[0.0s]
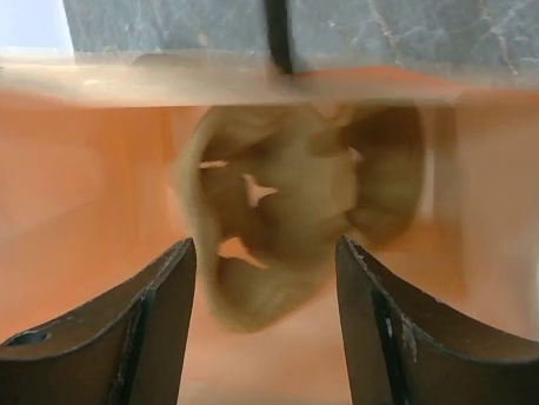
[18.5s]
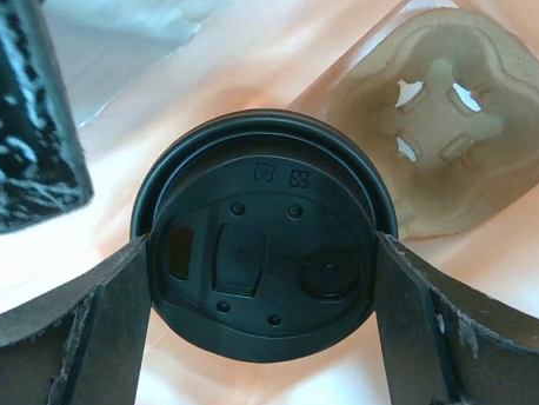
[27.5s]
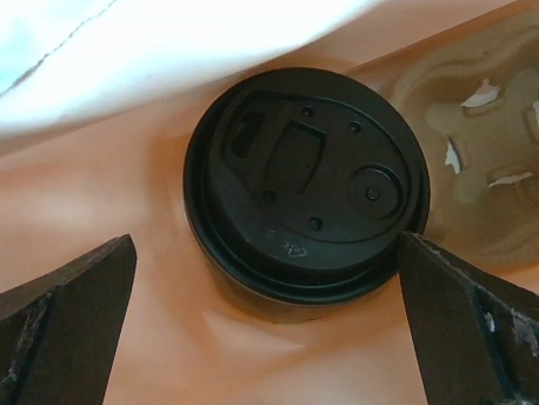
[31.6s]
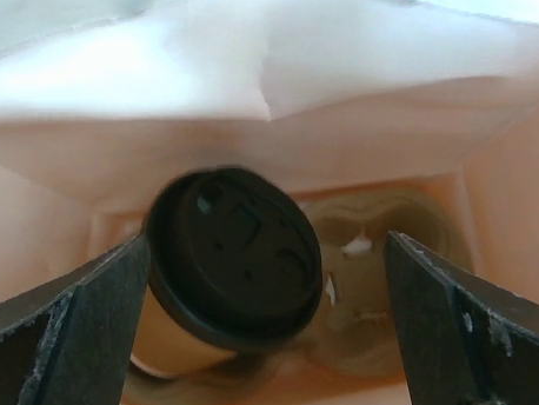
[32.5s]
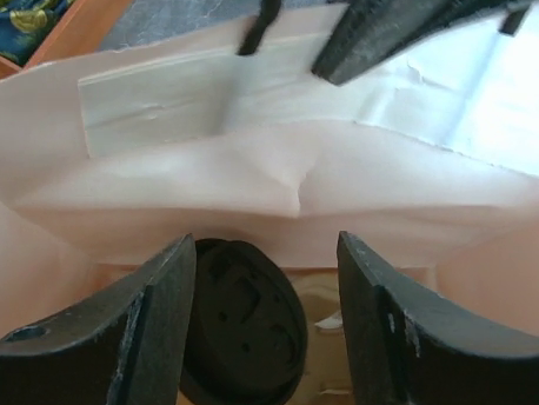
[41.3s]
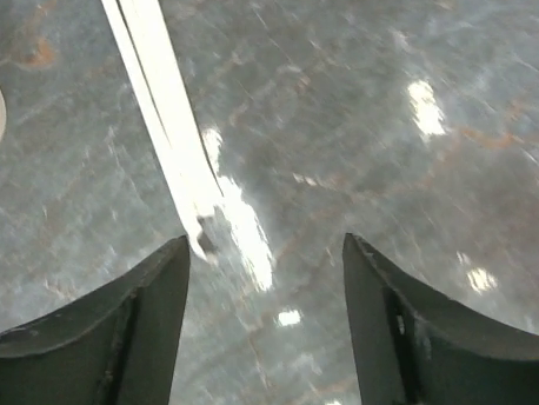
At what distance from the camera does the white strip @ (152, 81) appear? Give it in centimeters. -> 24.6 cm
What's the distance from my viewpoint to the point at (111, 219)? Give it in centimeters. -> 27.0 cm
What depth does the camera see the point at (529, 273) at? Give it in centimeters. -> 27.9 cm
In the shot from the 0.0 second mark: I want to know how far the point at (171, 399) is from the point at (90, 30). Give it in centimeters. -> 68.8 cm
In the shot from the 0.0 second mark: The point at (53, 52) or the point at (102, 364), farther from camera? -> The point at (53, 52)
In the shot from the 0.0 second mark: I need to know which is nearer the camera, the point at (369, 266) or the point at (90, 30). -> The point at (369, 266)
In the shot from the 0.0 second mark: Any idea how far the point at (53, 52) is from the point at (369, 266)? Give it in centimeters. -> 75.6 cm
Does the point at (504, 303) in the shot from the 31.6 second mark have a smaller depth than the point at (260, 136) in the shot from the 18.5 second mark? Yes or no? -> Yes
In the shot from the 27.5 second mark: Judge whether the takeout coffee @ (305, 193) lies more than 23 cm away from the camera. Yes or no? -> No
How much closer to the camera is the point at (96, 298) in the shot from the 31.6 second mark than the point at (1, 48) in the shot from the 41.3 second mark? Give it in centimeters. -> 13.8 cm
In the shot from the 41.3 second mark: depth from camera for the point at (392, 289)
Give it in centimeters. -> 9.8 cm
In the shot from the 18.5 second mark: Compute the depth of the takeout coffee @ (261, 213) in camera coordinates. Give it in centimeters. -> 13.6 cm
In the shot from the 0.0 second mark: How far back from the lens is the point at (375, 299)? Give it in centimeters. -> 9.5 cm
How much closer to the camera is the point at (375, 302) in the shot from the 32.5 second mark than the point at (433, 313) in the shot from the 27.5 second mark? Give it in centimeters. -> 2.4 cm
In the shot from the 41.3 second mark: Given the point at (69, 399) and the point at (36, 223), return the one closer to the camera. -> The point at (69, 399)
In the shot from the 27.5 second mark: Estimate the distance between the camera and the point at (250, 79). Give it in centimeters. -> 16.3 cm
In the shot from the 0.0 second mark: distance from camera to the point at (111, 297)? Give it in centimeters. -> 9.5 cm
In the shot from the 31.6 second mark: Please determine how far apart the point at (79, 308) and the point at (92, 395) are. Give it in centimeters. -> 2.3 cm
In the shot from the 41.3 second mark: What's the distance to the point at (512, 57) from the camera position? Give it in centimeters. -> 24.3 cm
